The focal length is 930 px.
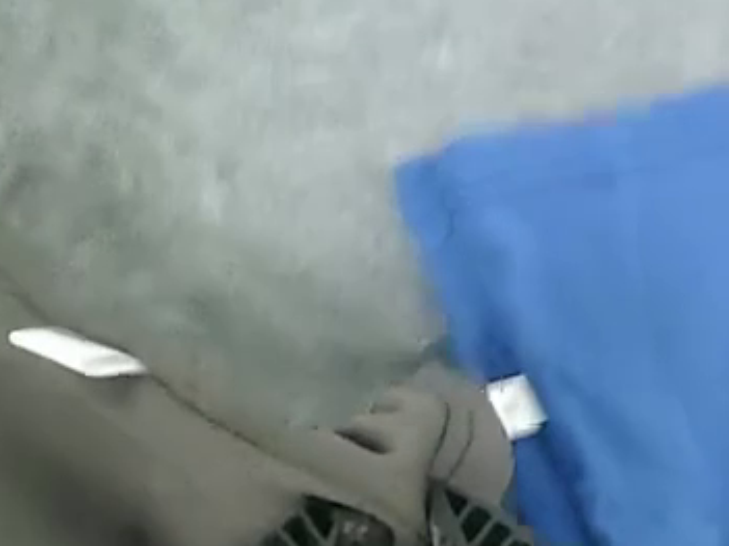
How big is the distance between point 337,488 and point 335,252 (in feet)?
0.487

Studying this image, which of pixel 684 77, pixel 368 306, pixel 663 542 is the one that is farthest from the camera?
pixel 684 77

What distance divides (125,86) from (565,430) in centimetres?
15.6

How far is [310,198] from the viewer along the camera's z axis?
276mm

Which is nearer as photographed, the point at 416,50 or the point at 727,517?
the point at 727,517

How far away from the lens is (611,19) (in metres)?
0.319

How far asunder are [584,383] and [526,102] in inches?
3.88

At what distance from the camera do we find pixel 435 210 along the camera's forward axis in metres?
0.277

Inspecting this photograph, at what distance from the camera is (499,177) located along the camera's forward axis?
0.278 m

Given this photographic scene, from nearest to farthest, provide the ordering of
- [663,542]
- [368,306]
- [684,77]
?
[663,542] < [368,306] < [684,77]

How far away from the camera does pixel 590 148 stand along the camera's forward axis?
0.286 m

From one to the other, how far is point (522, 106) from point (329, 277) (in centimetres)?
8.7

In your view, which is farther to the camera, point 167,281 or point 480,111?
point 480,111

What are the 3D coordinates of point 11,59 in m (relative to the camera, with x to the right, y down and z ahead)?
(-0.095, -0.058, 0.273)

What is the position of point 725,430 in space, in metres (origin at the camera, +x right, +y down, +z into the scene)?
(0.103, 0.045, 0.256)

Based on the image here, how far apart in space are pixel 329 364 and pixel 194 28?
0.107 meters

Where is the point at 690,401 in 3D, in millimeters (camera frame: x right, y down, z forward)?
(93, 37, 258)

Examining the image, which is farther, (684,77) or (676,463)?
(684,77)

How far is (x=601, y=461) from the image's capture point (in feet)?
0.795

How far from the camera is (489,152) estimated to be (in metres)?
0.282

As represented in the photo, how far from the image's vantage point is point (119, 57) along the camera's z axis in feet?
0.916

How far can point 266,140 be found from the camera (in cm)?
28.0

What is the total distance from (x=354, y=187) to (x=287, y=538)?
6.92 inches
